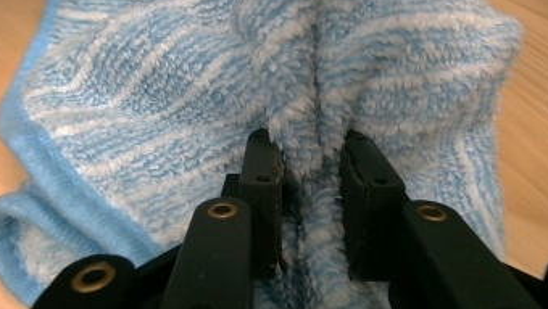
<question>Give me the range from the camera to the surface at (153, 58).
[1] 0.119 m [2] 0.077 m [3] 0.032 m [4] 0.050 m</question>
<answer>1</answer>
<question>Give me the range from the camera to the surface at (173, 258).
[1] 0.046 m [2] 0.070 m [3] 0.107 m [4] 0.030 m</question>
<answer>2</answer>
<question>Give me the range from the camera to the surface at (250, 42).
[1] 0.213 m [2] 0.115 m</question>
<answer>2</answer>
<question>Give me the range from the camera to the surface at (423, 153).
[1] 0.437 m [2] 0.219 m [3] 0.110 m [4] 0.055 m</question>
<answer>3</answer>
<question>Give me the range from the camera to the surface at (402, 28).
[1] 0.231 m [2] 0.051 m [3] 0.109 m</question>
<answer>3</answer>
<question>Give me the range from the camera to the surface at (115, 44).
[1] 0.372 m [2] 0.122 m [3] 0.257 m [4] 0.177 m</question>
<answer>2</answer>
